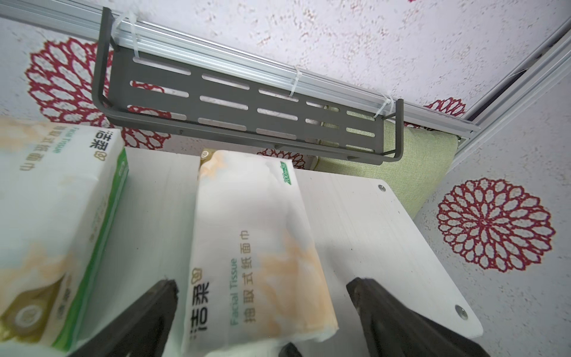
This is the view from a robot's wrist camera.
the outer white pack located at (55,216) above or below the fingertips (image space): Above.
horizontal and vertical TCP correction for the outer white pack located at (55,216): 114 millimeters to the left, 23 millimeters up.
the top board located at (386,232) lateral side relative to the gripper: Right.
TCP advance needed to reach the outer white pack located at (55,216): 23 millimeters.
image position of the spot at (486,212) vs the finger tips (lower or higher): Higher.
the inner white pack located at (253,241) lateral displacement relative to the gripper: 11 millimeters to the left.
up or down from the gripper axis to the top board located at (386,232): Down.
